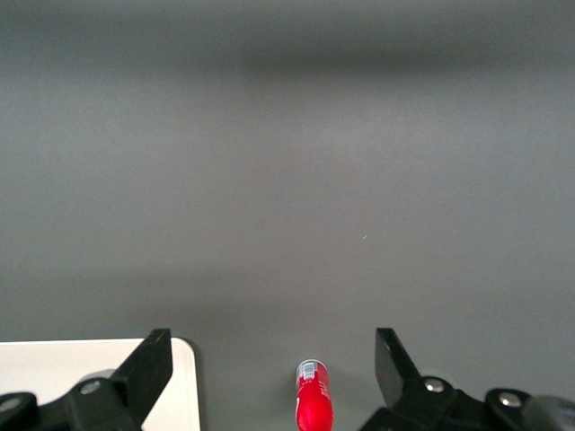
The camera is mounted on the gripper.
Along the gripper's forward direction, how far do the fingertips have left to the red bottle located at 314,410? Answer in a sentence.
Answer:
The approach-axis offset between the TCP and the red bottle located at 314,410 is 27.3 cm.
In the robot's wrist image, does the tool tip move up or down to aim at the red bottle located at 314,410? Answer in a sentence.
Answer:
For the jaws to point directly at the red bottle located at 314,410, the camera frame direction is down.
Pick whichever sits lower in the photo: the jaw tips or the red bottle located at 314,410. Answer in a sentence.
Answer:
In the photo, the red bottle located at 314,410 appears lower than the jaw tips.
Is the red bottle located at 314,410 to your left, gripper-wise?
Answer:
no
